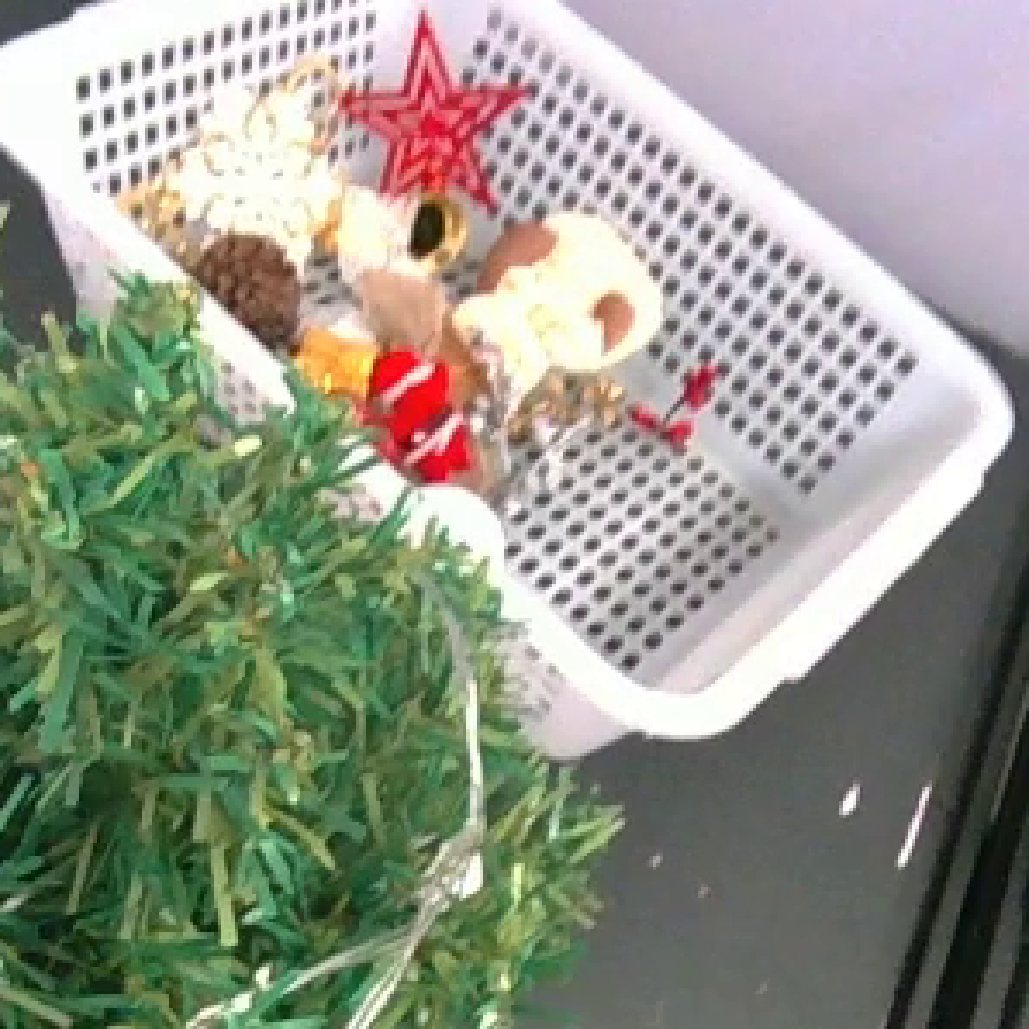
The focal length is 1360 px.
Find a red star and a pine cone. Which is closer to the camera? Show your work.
Red star: at (429, 122), depth ≈ 61.4 cm
Pine cone: at (239, 267), depth ≈ 54.1 cm
Depths: 54.1 < 61.4
Closer to the camera: pine cone
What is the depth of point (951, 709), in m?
0.600
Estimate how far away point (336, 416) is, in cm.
23.2
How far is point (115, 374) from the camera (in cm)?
15.0
